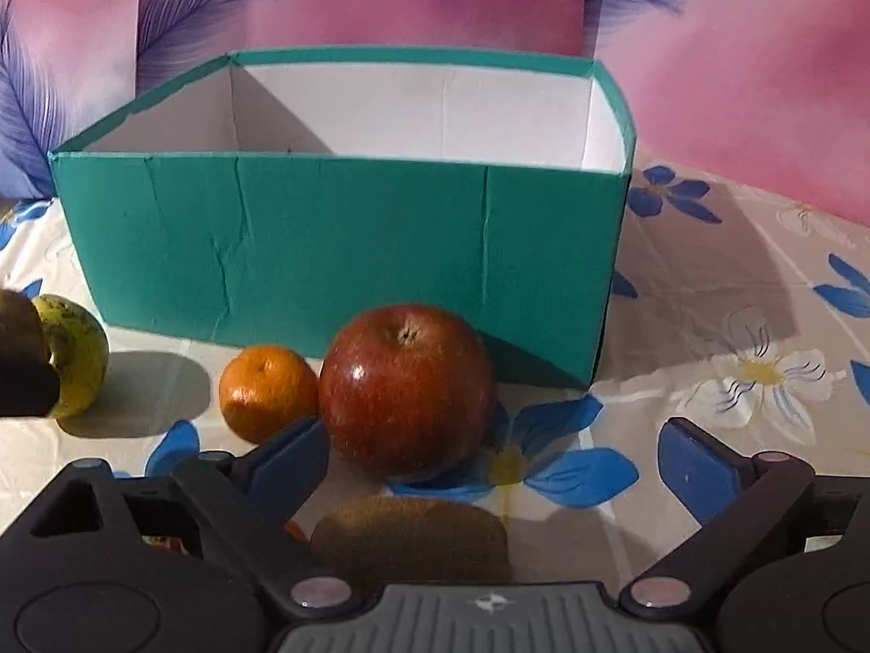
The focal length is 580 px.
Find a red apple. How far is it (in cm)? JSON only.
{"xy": [408, 390], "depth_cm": 19.6}
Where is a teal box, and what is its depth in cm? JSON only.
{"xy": [271, 195], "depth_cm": 22.0}
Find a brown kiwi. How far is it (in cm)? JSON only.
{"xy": [378, 540], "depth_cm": 16.2}
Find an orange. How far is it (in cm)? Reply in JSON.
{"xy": [267, 387], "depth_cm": 21.4}
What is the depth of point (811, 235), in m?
0.408
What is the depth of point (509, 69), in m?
0.377
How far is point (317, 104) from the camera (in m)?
0.405
